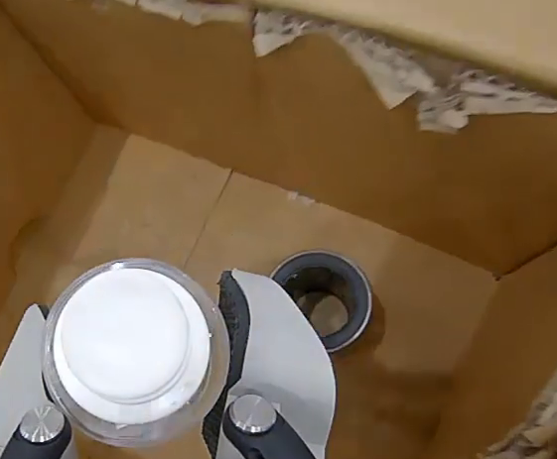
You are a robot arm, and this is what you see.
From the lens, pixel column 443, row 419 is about 262mm away.
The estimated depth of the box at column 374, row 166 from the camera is 245mm.
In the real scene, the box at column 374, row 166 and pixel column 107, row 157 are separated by 195mm, point to point.
